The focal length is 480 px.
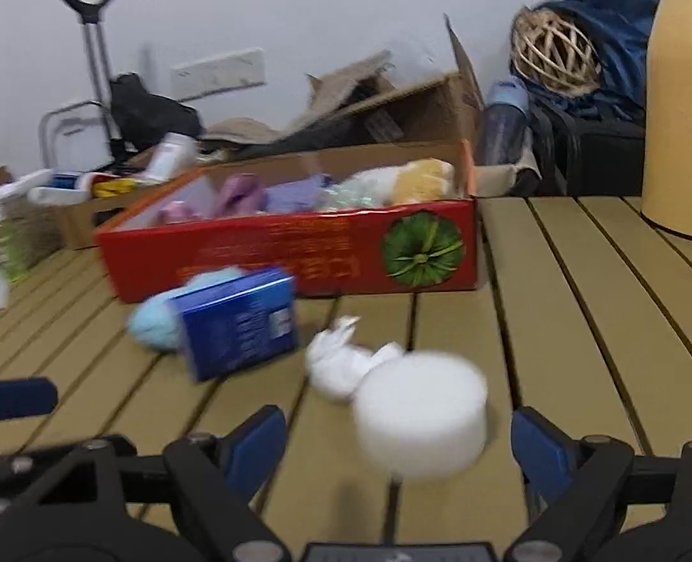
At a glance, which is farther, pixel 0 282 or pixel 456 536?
pixel 0 282

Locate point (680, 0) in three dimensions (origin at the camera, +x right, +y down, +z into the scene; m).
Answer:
(0.292, -0.264, 0.295)

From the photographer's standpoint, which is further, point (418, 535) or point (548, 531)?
point (418, 535)

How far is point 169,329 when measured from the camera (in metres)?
0.299

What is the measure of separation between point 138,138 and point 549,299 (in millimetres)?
906

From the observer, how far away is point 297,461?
21.4 cm

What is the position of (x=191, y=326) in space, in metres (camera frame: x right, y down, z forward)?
(-0.088, 0.025, 0.261)

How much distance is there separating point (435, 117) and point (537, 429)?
24.94 inches

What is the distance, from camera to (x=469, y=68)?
0.715 metres

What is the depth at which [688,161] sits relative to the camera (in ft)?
1.105

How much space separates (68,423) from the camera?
26.1 centimetres

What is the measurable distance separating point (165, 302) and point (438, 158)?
0.333 meters

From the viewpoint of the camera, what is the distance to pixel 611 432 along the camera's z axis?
190mm

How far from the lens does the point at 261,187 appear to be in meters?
0.488

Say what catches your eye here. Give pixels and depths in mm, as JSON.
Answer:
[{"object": "crumpled white cloth", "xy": [341, 363], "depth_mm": 246}, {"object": "red box", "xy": [296, 250], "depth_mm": 344}, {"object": "blue packet", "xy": [239, 326], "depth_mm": 276}, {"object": "light blue plush", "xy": [156, 321], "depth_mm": 305}, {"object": "round white sponge", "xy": [421, 423], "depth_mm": 183}]

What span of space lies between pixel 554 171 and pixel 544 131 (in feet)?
0.159

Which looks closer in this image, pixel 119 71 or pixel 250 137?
pixel 250 137

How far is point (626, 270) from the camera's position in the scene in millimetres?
327
